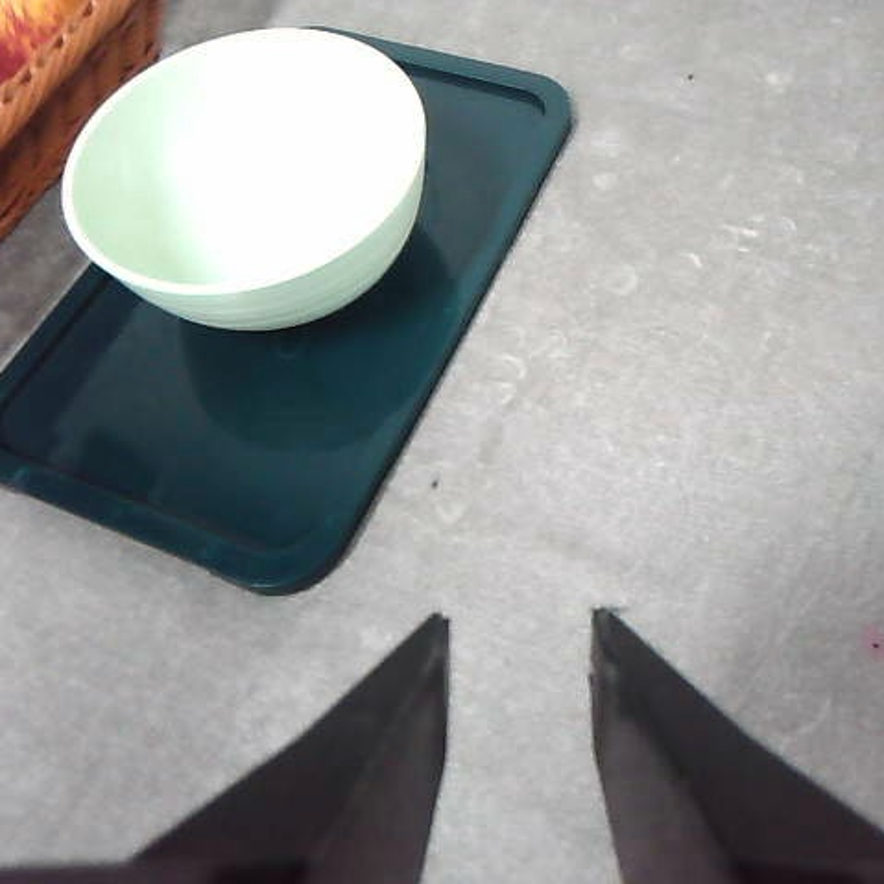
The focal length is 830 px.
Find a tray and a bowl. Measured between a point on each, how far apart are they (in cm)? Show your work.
Tray: pixel (229, 449), depth ≈ 31.4 cm
Bowl: pixel (246, 181), depth ≈ 35.8 cm
Gap across the image ≈ 11.4 cm
Depth gap = 35.8 - 31.4 = 4.4 cm
Straight-line distance = √(gap across the image² + depth gap²) = √(11.4² + 4.4²) = 12.2 cm
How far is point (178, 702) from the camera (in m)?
0.275
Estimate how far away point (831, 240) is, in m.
0.348
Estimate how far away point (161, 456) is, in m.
0.314
